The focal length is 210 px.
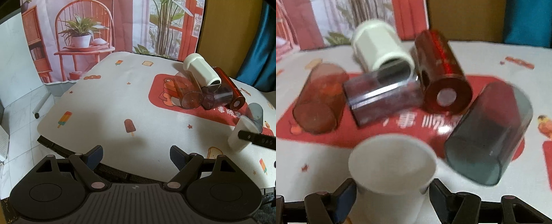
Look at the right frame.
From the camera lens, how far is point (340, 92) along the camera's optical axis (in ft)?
0.945

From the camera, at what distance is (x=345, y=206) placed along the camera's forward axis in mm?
100

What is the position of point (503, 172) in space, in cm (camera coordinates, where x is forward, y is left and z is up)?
(17.6, -8.2, -5.3)

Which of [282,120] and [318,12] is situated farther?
[318,12]

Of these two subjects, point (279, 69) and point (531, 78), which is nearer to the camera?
point (531, 78)

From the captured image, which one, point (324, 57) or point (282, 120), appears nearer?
point (282, 120)

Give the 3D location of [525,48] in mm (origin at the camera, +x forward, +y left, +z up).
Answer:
(421, -255, 148)

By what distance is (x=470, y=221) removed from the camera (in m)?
0.068

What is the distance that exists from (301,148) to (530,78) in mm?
385

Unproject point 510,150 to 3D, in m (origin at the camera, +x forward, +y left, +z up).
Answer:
(0.184, -0.092, -0.035)

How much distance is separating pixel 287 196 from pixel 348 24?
25.02 inches

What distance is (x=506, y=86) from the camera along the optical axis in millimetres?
235

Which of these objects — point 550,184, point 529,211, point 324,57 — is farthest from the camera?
point 324,57

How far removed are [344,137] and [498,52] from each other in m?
0.345

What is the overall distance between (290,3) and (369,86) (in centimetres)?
62.0

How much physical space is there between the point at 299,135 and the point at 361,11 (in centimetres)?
53.3

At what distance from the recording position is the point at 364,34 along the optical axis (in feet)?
1.157

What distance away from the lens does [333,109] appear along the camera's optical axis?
10.40 inches

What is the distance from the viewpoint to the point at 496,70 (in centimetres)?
35.6

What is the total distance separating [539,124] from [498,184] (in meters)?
0.114

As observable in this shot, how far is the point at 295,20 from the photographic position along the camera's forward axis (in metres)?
0.637

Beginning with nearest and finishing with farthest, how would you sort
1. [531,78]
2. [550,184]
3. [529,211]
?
[529,211], [550,184], [531,78]

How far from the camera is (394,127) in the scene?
0.272m
